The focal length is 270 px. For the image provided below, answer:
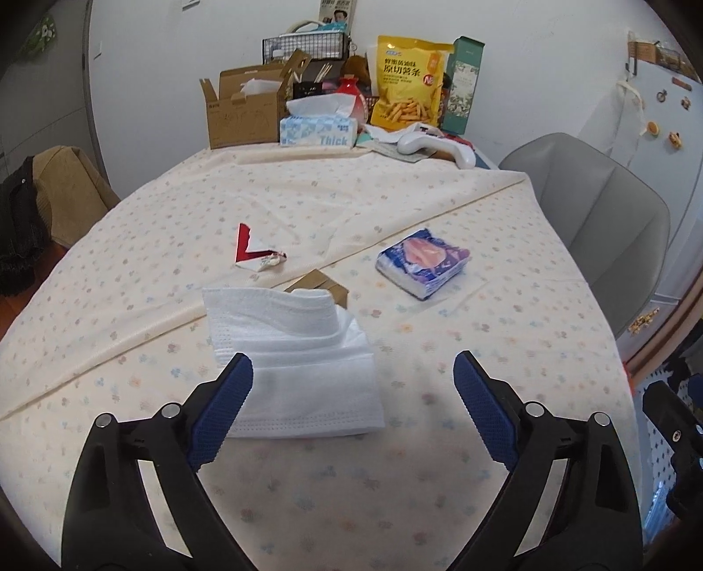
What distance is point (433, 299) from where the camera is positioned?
210 millimetres

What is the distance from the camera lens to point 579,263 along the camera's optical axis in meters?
0.446

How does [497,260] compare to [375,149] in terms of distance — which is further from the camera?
[375,149]

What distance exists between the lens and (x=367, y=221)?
26.9 cm

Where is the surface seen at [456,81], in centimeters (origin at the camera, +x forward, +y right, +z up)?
(63.5, 33.2, 63.4)

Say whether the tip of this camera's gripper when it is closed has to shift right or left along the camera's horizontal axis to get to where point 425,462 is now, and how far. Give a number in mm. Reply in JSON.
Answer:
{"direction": "right", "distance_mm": 41}

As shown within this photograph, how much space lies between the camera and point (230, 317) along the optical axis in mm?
142

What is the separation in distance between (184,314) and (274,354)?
0.085 metres

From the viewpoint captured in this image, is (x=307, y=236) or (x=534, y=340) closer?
(x=534, y=340)

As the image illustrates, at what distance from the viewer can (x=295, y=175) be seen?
0.363m

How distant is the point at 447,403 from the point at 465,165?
0.430 meters

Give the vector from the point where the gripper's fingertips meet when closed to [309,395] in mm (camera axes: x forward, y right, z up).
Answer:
(10, -23, -29)

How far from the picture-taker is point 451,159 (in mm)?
494

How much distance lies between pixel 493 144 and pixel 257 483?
1.102 m

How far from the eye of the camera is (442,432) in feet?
0.439

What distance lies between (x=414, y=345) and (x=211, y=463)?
0.491 ft

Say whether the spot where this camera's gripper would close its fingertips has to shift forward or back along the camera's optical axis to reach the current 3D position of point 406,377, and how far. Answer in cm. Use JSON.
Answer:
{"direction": "forward", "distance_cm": 3.0}

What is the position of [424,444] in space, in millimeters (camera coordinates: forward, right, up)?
(129, 41, -92)

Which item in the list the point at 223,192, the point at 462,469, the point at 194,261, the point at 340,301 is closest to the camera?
the point at 462,469

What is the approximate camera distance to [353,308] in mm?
199

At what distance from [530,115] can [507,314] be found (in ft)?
3.197

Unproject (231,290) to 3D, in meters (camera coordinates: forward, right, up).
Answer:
(0.137, -0.065, -0.005)

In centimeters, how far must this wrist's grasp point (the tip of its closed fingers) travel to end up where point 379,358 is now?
4.6

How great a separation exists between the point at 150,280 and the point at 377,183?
11.21 inches

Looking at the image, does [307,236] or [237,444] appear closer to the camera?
[237,444]

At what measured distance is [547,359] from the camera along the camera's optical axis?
0.556ft

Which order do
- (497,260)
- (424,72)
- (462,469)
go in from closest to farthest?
(462,469) → (497,260) → (424,72)
